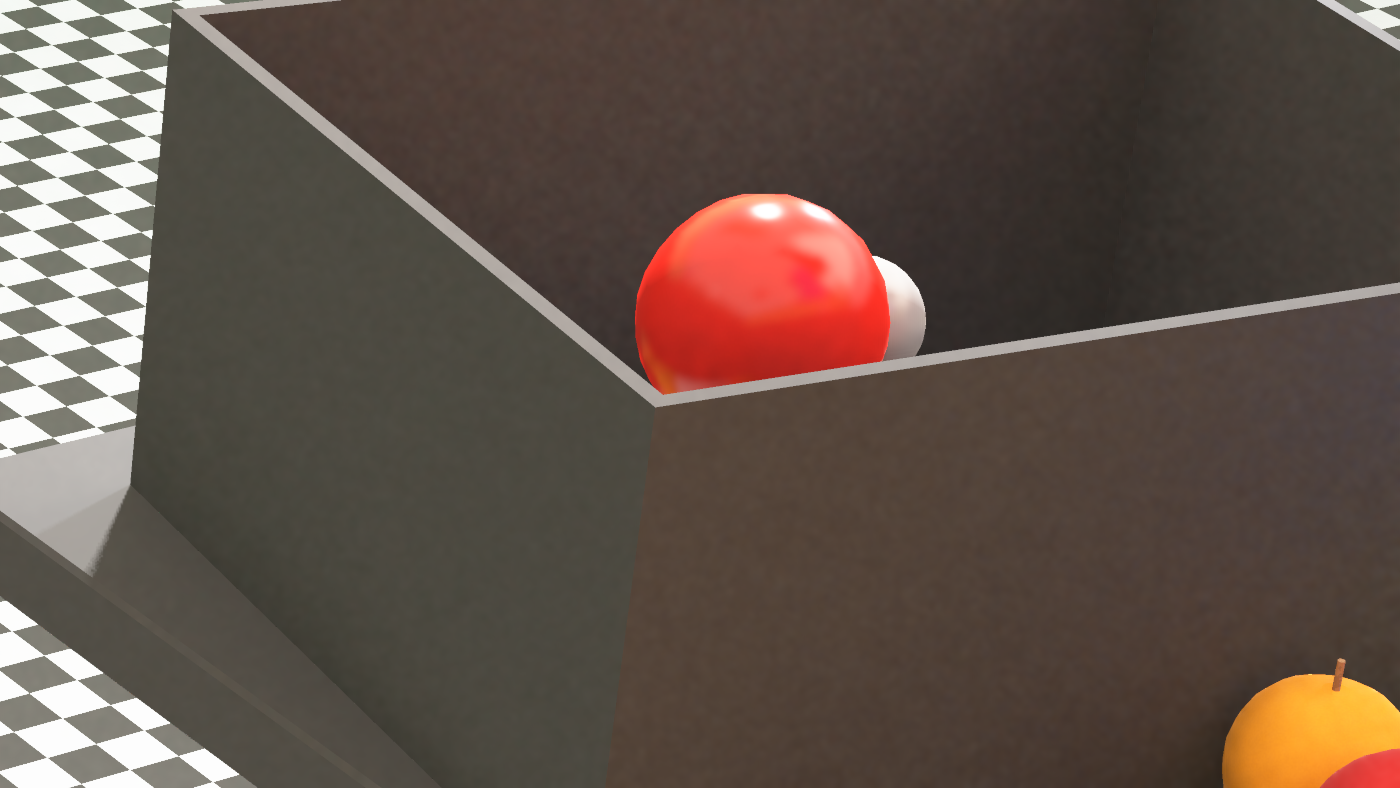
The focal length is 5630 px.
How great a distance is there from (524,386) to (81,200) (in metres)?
2.472

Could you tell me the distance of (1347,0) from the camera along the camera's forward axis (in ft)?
15.641

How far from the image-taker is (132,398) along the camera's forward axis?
378.7cm

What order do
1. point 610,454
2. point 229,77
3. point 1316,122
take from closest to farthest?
point 610,454 → point 229,77 → point 1316,122

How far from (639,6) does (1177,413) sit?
0.966 ft

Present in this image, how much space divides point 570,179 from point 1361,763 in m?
0.383

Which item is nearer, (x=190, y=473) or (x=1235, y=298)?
(x=190, y=473)

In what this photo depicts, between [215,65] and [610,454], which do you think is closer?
[610,454]

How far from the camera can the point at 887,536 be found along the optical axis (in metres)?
1.642

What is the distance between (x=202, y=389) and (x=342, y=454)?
9.4 cm

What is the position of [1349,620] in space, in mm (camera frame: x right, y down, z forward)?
(203, 71, 1763)

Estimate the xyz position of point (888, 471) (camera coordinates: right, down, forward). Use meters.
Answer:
(0.055, 0.022, 1.631)

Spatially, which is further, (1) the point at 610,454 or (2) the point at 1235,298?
(2) the point at 1235,298

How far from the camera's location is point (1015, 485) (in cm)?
166.1

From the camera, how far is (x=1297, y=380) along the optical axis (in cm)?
170.4

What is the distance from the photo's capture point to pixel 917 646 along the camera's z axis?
166.8 cm

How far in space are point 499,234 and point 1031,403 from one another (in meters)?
0.303

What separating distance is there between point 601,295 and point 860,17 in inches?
5.17

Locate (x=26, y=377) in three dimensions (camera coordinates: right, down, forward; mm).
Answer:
(-454, -11, 3796)

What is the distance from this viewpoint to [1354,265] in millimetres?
1934

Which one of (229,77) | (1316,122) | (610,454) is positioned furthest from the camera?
(1316,122)

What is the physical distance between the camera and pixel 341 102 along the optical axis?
6.035ft

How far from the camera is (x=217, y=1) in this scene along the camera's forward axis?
4.451m
